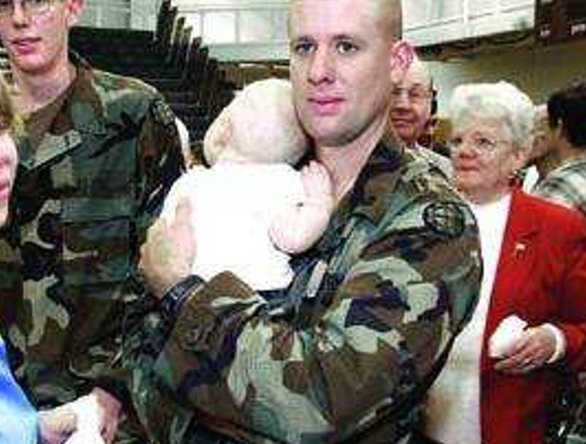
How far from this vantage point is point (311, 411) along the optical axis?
1.44 metres

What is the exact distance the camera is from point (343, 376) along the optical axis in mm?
1436

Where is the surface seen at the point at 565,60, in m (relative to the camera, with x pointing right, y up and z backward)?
(4.20, 2.50, -14.92)

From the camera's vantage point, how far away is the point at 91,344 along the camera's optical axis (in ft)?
8.60

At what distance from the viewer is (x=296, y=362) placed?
4.77 ft

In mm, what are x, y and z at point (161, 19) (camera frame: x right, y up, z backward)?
(-2069, 3197, -15509)

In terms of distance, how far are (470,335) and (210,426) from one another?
4.72 feet

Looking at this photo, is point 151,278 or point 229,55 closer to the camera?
point 151,278

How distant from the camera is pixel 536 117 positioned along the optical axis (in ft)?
11.2

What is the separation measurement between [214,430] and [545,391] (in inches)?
61.5

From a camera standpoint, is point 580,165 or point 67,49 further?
point 580,165

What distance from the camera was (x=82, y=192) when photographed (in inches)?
104

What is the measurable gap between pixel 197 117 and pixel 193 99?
82 cm

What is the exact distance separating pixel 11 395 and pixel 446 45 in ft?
49.1

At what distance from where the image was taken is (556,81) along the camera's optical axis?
49.3 ft

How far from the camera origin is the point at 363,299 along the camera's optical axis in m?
1.49

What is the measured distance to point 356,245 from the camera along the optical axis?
165 cm

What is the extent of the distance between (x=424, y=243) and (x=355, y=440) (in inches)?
13.4

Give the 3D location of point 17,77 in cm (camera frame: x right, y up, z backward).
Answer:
(-76, 40, -274)

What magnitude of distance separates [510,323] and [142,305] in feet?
4.13

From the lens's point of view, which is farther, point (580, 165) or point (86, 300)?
point (580, 165)

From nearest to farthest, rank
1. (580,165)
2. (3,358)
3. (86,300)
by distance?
(3,358)
(86,300)
(580,165)

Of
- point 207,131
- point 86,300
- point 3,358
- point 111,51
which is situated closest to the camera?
point 3,358
